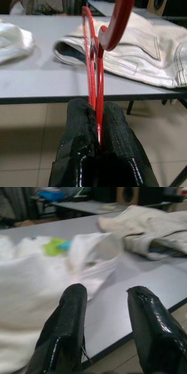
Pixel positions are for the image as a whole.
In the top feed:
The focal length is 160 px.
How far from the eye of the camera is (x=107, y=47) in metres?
0.064

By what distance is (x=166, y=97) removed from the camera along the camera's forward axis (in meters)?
0.315

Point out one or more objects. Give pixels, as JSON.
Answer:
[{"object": "red hanger", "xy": [92, 74]}]

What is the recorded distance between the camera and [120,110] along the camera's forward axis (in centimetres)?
8.2

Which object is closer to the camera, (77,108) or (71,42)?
(77,108)

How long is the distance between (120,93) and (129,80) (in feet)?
0.171

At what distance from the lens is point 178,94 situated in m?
0.312

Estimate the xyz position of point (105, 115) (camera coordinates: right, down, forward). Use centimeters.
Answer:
(0.6, 1.1, 7.7)

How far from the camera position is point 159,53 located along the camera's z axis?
0.417 meters

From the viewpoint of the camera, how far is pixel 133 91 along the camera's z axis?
1.036 ft

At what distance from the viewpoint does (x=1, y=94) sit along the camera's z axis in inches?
10.57

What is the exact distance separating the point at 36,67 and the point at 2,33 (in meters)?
0.102

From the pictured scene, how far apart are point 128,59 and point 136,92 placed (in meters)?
0.108

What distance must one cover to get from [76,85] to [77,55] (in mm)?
96

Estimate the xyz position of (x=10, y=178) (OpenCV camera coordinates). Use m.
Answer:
(-0.435, 0.448, 0.792)

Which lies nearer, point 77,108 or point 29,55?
point 77,108

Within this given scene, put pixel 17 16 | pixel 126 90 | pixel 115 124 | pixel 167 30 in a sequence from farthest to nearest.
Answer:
pixel 17 16
pixel 167 30
pixel 126 90
pixel 115 124

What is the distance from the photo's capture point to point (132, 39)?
0.448 metres
